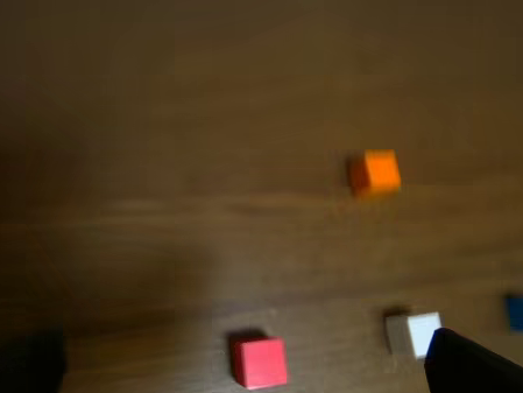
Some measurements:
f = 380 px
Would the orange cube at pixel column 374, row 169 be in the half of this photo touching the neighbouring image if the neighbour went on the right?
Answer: Yes.
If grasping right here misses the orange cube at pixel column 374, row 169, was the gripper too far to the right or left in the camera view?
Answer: Left.
